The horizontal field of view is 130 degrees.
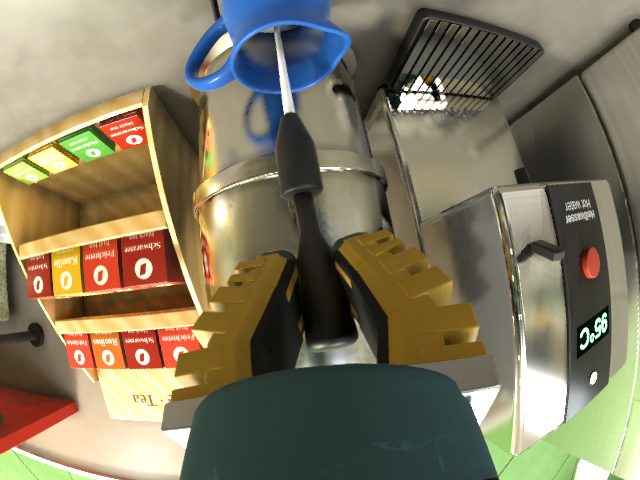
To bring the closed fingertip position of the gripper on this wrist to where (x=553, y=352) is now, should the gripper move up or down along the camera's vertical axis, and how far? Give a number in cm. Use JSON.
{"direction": "down", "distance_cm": 7.1}

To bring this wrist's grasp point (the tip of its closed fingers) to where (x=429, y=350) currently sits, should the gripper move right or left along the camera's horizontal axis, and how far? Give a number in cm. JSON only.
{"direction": "right", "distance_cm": 2.5}

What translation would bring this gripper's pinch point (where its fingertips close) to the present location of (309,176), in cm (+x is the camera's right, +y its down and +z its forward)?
(-0.5, -4.9, 1.4)

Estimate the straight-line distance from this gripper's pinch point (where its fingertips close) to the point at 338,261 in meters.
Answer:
0.016

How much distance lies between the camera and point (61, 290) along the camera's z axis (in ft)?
0.946

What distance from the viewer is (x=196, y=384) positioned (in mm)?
69

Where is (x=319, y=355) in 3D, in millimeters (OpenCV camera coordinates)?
(0, 74, 171)

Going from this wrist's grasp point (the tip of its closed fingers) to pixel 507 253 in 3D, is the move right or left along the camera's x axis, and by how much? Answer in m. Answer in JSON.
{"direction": "right", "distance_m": 0.132}

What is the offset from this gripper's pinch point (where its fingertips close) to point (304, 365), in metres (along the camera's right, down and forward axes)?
(-0.011, 0.061, 0.054)

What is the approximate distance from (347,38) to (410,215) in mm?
228

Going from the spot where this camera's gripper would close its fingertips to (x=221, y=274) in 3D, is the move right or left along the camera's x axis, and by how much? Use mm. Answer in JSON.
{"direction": "left", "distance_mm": 72}

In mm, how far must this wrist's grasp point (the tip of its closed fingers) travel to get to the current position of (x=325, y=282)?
8

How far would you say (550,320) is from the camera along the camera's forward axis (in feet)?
0.536

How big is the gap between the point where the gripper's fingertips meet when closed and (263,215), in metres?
0.085

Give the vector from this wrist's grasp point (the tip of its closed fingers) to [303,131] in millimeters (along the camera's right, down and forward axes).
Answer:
(-9, -75, 19)

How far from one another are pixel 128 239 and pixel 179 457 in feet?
1.666

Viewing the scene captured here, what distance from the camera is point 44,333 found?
0.442 m

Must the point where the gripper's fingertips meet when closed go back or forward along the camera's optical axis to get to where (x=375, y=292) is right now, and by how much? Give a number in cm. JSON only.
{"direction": "back", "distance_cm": 3.3}

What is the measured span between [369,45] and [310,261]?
0.926 feet

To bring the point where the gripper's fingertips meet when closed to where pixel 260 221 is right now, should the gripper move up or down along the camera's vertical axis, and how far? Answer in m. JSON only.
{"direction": "up", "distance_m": 0.032}
